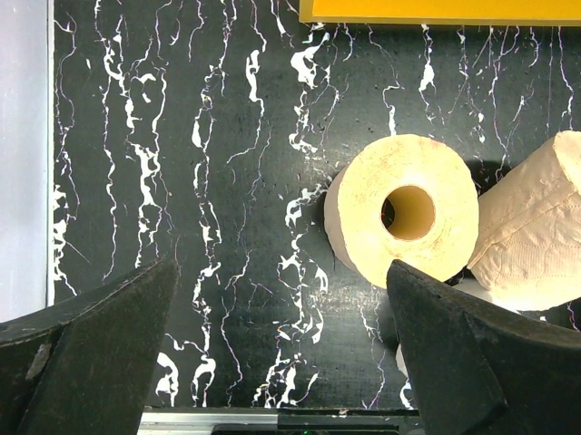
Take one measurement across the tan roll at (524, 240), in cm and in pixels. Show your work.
Physical span ≈ 12.2 cm
Edge pixels: (524, 160), (524, 309)
Span in the image = 309 - 160 = 149 px
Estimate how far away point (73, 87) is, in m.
0.360
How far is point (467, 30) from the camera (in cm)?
35.7
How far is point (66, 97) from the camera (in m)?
0.360
